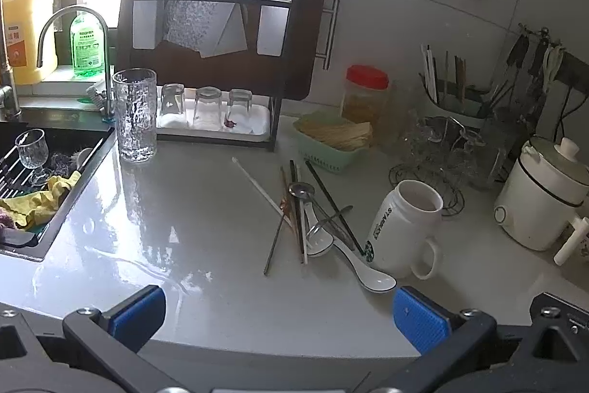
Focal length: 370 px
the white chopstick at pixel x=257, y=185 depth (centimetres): 61.5
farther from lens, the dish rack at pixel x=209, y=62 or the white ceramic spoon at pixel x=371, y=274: dish rack
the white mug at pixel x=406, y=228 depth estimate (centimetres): 44.6
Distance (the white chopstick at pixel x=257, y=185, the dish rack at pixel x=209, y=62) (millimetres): 253
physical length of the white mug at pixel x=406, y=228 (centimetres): 13.9
